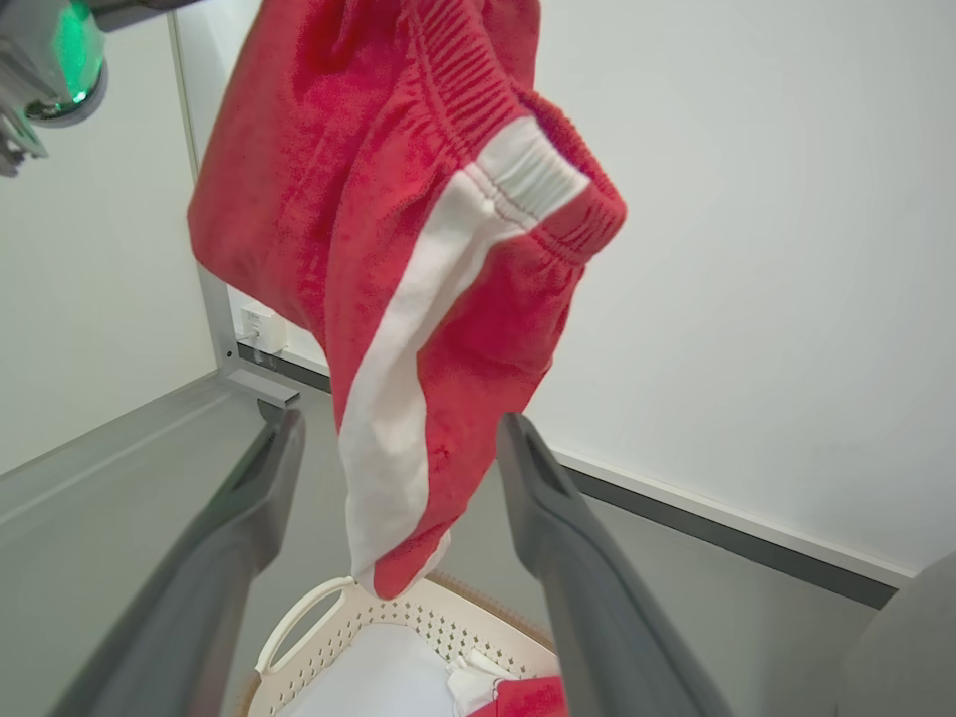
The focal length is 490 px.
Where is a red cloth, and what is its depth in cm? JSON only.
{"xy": [405, 208], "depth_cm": 10.9}
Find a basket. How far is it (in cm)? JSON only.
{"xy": [459, 628], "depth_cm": 49.2}
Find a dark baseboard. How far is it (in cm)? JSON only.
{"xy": [784, 559], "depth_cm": 65.4}
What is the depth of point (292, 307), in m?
0.14
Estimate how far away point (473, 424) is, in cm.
16.0
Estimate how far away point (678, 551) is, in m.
0.70
